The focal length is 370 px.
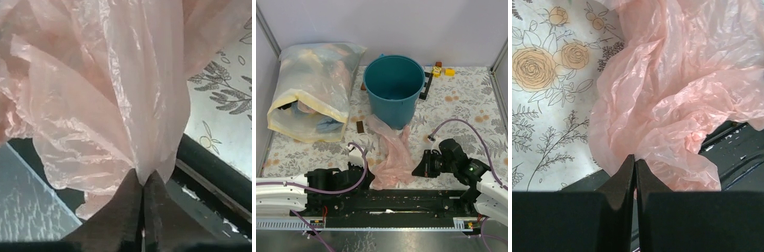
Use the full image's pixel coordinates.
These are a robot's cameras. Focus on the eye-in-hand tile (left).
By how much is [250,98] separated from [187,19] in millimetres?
56

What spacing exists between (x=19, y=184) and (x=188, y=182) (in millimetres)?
272

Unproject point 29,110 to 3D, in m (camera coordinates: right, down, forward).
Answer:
(-0.049, -0.008, 0.191)

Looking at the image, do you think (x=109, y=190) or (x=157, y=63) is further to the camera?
(x=109, y=190)

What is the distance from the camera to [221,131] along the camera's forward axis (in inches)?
8.72

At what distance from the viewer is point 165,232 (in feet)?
0.26

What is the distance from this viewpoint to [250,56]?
0.20 meters

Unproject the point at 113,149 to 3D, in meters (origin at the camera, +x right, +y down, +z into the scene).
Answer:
(-0.005, 0.010, 0.157)

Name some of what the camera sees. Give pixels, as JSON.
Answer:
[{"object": "film", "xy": [105, 47]}]

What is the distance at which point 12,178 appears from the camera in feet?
1.56

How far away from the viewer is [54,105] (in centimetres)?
17.7

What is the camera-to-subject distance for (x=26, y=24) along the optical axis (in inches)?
8.28

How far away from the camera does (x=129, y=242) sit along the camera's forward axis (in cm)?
7.7

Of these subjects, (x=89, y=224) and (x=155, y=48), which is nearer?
(x=89, y=224)

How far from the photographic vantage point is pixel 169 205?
10.0 cm

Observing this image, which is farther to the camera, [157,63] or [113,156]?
[113,156]

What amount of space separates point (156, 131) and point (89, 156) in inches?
1.73

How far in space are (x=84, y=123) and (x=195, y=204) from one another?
0.12 m
